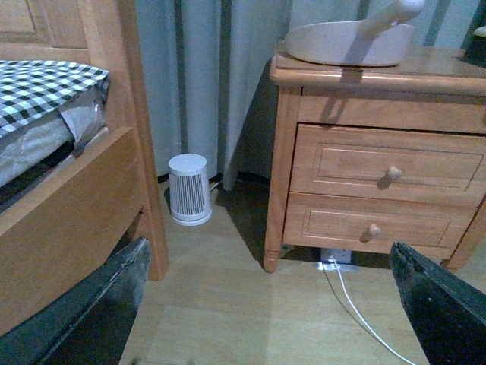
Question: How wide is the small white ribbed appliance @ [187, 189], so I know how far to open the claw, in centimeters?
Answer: About 11.4 cm

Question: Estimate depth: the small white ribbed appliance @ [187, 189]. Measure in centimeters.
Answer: About 87.6 cm

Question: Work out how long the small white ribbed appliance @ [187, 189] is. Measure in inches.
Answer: About 8.7 in

